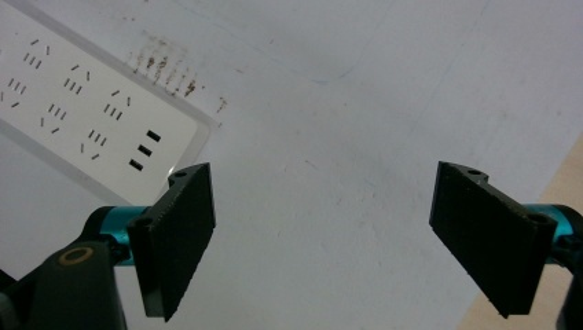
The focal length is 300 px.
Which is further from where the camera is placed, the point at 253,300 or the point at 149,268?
the point at 253,300

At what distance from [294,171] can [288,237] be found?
0.058m

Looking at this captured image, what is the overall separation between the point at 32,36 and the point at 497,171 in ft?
1.343

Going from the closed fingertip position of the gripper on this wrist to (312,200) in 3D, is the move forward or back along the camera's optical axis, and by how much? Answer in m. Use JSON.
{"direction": "forward", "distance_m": 0.150}

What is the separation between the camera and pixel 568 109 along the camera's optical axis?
25.4 centimetres

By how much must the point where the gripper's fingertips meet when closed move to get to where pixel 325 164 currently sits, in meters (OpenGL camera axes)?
(0.021, 0.007, -0.151)

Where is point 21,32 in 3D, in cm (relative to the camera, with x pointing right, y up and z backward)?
(-22.6, 11.1, -24.9)

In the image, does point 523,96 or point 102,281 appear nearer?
point 102,281

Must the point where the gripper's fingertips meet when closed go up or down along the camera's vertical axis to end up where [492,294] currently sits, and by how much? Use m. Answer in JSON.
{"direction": "down", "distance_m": 0.027}

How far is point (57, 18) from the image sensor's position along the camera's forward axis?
0.915 ft

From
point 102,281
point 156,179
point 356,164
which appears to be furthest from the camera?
point 356,164

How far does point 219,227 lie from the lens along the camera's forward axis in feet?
0.875

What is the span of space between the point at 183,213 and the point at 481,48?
28.8 cm

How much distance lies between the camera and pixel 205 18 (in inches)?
10.73

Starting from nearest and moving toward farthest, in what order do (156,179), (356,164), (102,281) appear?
(102,281) < (156,179) < (356,164)

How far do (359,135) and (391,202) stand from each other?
0.212 ft

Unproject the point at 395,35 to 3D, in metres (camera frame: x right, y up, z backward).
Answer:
(0.092, 0.115, -0.263)

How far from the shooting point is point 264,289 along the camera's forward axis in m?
0.263

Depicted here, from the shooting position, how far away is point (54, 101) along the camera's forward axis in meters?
0.248

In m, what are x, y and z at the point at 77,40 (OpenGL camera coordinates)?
(-0.199, 0.116, -0.277)

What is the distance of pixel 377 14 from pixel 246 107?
0.469ft

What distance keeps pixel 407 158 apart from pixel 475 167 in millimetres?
58

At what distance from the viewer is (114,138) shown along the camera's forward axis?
0.804 feet

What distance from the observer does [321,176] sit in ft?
0.863

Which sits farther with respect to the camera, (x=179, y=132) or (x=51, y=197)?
(x=51, y=197)

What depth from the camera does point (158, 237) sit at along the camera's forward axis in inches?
2.67

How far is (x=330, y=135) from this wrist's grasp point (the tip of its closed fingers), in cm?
15.7
